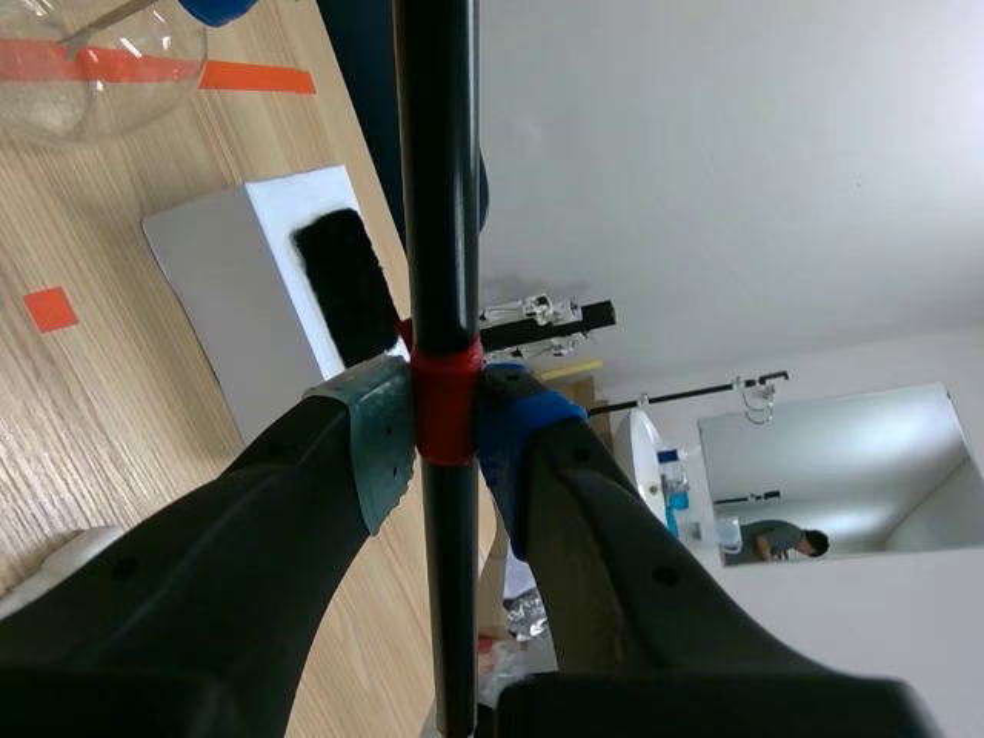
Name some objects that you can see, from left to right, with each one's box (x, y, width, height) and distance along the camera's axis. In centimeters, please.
clear glass jar: [0, 0, 206, 145], 35.1 cm
white box: [143, 166, 215, 277], 33.5 cm
black brush: [292, 209, 108, 158], 37.6 cm
white sink: [613, 409, 53, 115], 233.8 cm
mirror: [698, 384, 286, 182], 253.7 cm

